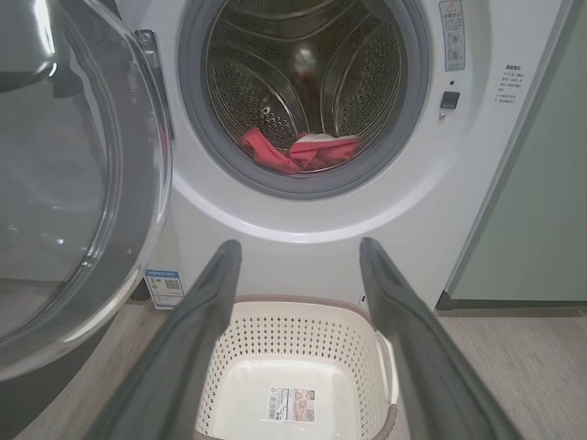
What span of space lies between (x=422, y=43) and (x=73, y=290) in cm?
49.8

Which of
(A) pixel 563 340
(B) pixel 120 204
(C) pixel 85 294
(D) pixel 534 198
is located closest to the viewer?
(C) pixel 85 294

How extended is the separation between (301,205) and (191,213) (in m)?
0.19

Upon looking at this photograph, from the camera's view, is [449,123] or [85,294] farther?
[449,123]

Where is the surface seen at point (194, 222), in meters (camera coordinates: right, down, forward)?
(-0.174, 0.005, 0.545)

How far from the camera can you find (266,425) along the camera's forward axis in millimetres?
506

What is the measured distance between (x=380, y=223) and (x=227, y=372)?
414 millimetres

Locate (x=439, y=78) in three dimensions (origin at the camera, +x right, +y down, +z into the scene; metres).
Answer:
(0.204, -0.198, 0.411)

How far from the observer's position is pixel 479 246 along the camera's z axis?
561 millimetres

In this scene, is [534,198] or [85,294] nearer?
[85,294]

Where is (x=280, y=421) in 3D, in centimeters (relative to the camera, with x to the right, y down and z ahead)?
(-2.3, 35.7, 51.0)

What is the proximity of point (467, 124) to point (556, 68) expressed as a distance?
0.14 m

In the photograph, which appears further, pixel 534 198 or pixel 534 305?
pixel 534 305

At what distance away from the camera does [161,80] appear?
1.417ft

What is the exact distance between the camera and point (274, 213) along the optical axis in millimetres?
548

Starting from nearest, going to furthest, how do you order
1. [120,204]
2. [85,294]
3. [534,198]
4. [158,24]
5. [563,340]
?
[85,294], [120,204], [158,24], [534,198], [563,340]

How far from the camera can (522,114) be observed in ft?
1.40

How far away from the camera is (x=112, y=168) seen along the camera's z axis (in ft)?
1.10

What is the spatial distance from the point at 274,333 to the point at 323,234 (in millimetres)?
223

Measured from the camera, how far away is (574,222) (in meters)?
0.53

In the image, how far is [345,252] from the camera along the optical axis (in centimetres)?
56.3

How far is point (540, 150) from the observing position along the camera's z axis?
45.2 cm

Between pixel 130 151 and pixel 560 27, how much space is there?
1.786 feet
